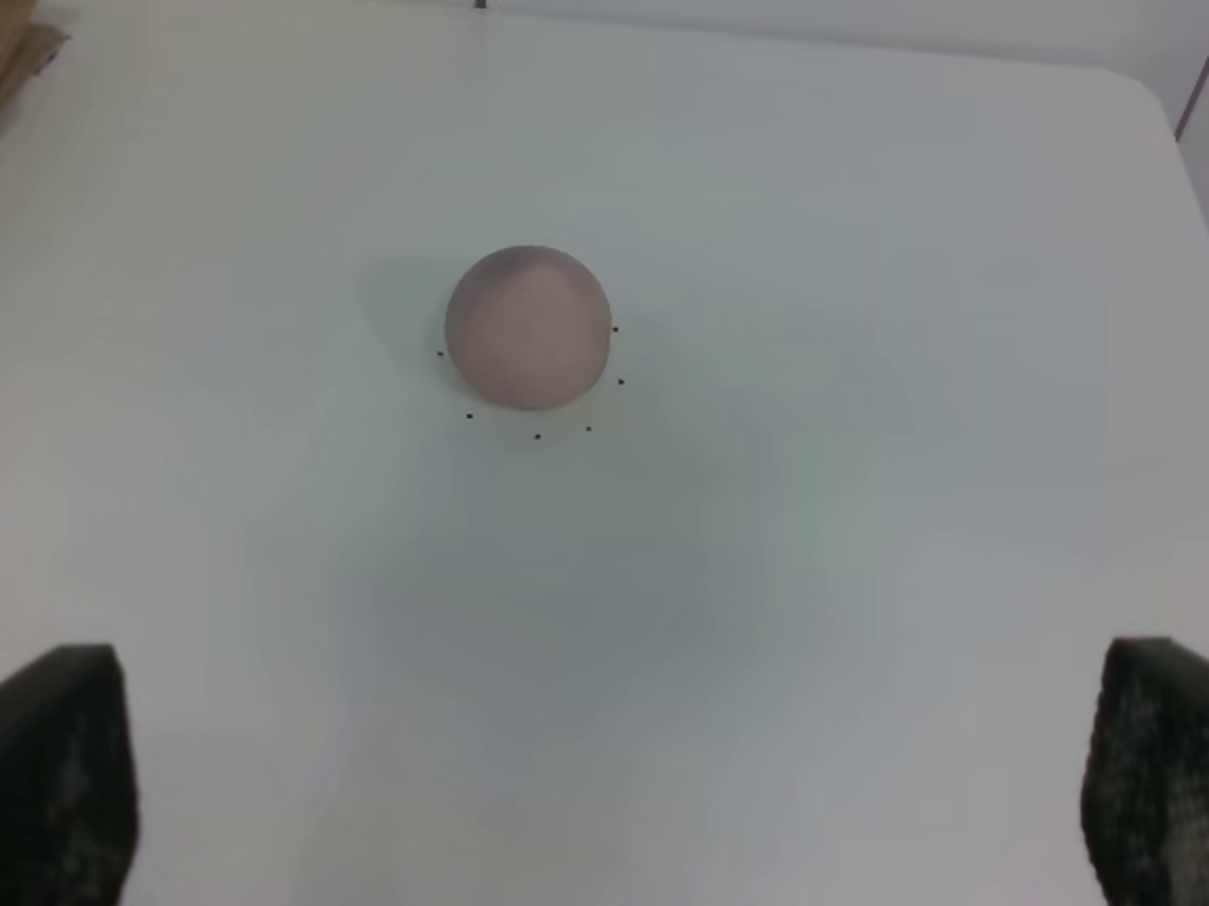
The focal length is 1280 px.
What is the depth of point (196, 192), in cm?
59.4
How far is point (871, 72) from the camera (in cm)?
68.7
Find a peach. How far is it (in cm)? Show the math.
Location: (524, 324)
Endpoints: (444, 327), (612, 327)
Size in pixels = 612 - 444 = 168 px
Actual size: about 6.6 cm
Depth = focal length * actual size / size in pixels = 1280 * 6.6 / 168 = 50.3 cm
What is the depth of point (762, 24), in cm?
70.9
